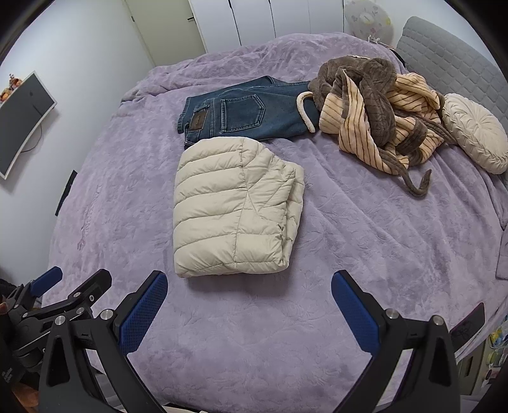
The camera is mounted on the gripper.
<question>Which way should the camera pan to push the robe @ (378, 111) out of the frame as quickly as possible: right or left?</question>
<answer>left</answer>
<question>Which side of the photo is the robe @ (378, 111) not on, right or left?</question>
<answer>left</answer>
